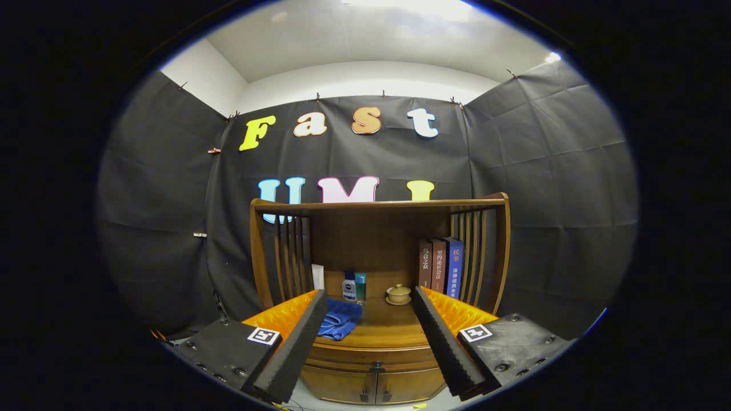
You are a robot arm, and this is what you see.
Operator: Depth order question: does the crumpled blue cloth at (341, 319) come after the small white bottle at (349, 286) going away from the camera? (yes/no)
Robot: No.
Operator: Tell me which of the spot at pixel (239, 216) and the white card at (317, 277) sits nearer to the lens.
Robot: The white card at (317, 277).
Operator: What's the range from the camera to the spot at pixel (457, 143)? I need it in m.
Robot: 1.121 m.
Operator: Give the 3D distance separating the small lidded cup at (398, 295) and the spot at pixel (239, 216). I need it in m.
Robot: 1.107 m.
